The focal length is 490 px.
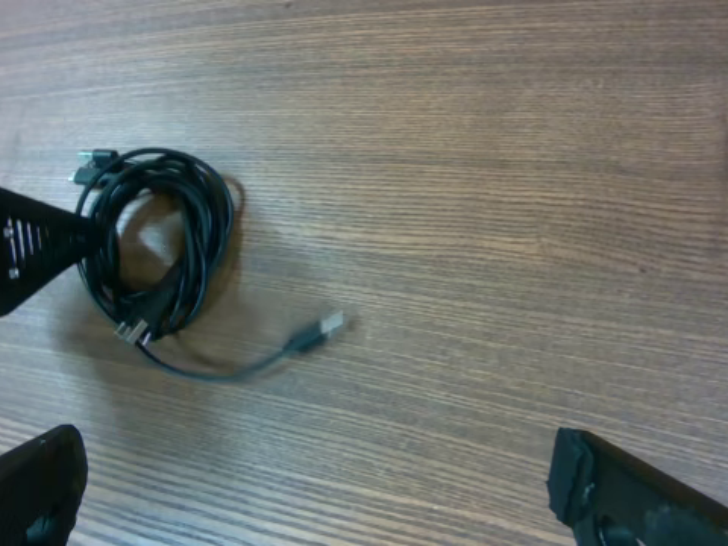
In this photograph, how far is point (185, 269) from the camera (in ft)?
0.900

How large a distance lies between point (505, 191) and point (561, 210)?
2.8 centimetres

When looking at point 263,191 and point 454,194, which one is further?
point 263,191

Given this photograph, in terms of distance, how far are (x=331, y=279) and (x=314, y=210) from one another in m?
0.042

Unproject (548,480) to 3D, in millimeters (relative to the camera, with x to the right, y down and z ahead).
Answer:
(80, 91, 222)

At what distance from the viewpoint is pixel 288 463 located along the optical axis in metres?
0.247

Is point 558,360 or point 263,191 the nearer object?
point 558,360

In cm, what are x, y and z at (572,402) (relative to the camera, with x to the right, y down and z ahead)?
(9.3, 5.8, 22.8)

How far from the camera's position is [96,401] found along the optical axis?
280 millimetres

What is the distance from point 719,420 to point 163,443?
0.871 ft

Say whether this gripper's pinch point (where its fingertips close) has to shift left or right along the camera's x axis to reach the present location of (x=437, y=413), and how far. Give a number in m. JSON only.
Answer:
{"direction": "right", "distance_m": 0.042}

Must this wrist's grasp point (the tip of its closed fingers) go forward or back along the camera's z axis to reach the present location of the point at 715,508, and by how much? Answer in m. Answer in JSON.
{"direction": "back", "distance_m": 0.027}

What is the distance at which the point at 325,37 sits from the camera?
30.6cm

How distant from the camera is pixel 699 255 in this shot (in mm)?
232

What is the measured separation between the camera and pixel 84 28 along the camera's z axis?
358mm

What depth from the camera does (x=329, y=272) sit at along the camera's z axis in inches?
10.52

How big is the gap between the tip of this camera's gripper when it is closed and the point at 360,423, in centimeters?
15.6

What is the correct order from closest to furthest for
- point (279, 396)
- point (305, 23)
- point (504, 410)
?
point (504, 410) < point (279, 396) < point (305, 23)

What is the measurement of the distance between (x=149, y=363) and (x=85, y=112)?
0.632ft

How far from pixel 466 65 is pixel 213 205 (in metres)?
0.164

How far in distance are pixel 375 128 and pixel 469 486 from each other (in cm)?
19.3

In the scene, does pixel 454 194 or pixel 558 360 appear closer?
pixel 558 360

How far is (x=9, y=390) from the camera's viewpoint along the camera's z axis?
11.61 inches

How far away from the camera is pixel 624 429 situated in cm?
22.1

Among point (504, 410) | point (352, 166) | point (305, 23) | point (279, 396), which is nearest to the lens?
point (504, 410)

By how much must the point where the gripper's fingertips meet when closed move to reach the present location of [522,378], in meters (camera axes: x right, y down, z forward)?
(0.081, 0.014, 0.140)

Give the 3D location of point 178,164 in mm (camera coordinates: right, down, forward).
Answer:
(-112, -66, 289)
